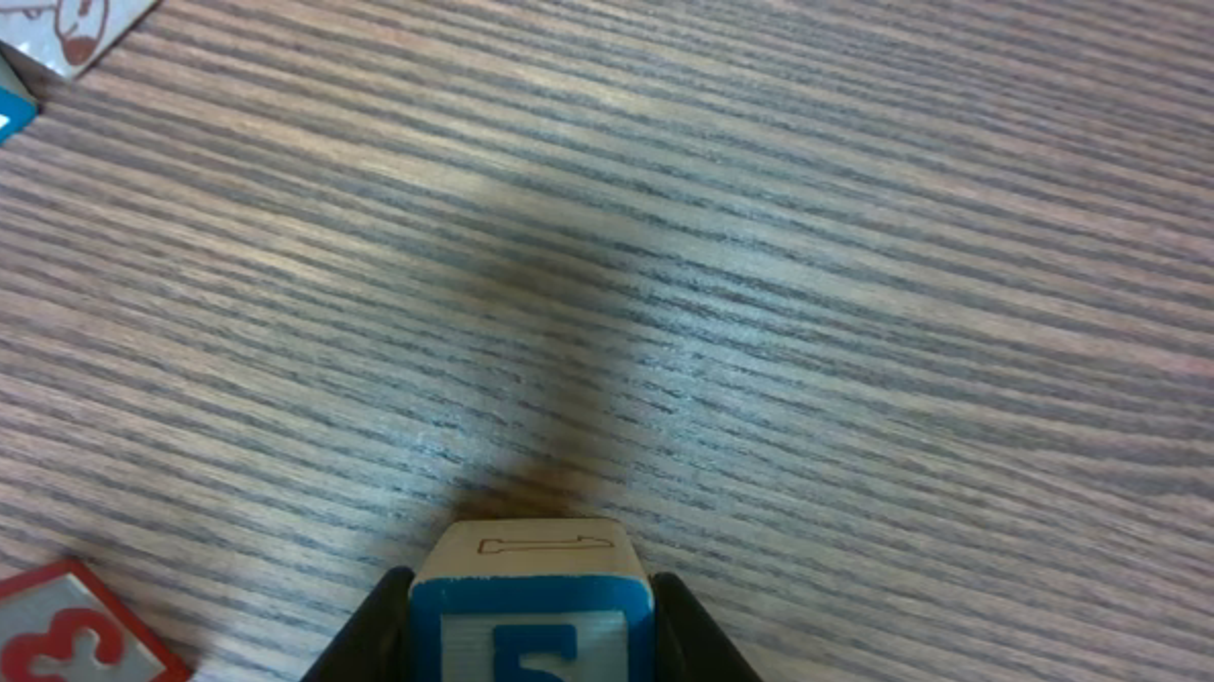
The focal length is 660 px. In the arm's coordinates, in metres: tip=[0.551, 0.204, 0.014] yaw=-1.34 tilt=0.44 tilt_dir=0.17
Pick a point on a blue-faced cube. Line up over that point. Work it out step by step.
Blue-faced cube: at (531, 591)
Where the gripper would land: (553, 607)
Offset right in the picture ≈ -0.003 m
Offset up in the picture ≈ 0.008 m
Picture right, in the arm's axes = (cos(yaw), sin(yaw)) = (cos(-1.34), sin(-1.34)) = (0.229, -0.973)
Picture up, in the arm's axes = (-sin(yaw), cos(yaw)) = (0.973, 0.229)
Move = offset right × picture right + offset up × picture up = -0.003 × (0.229, -0.973) + 0.008 × (0.973, 0.229) = (0.007, 0.005) m
New position = tip + move = (0.551, 0.204) + (0.007, 0.005) = (0.558, 0.209) m
Length of the move = √(0.007² + 0.005²) = 0.009 m
Lined up to begin with (within 0.02 m)? 0.009 < 0.02, so yes
